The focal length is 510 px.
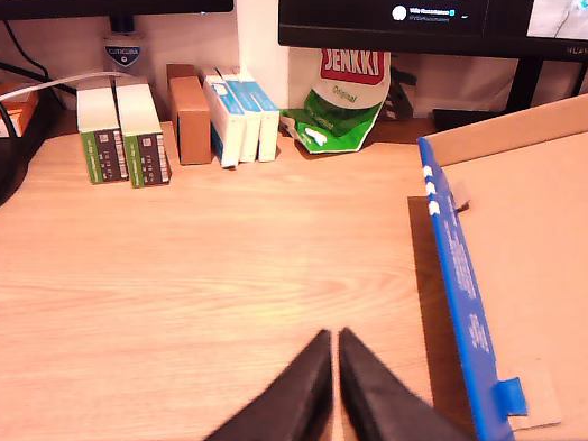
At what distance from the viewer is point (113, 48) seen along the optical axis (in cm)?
56.9

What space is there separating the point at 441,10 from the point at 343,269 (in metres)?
0.26

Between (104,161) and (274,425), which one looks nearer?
(274,425)

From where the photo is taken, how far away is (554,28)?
44.9 centimetres

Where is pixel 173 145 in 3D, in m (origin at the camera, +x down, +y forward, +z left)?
(-0.079, 0.544, 0.126)

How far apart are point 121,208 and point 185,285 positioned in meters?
0.12

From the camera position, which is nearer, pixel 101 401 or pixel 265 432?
pixel 265 432

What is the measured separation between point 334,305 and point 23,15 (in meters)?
0.36

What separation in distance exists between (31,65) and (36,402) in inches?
16.42

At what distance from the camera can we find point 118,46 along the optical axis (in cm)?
56.8

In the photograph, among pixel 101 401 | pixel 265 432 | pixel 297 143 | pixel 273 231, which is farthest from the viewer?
pixel 297 143

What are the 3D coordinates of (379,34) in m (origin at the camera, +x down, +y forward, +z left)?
(-0.169, 0.462, -0.078)

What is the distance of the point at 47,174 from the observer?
478mm

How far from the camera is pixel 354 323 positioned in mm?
318

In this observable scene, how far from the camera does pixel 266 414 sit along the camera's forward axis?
8.8 centimetres

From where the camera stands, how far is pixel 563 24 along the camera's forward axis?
44.7 centimetres

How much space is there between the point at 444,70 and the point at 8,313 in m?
0.52

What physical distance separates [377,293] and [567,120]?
18.8cm

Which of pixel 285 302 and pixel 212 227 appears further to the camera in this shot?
pixel 212 227

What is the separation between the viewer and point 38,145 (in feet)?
1.72

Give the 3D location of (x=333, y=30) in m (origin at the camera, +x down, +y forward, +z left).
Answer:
(-0.172, 0.464, -0.036)

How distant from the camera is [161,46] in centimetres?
58.0

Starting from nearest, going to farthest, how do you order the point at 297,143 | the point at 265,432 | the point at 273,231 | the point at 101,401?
the point at 265,432, the point at 101,401, the point at 273,231, the point at 297,143
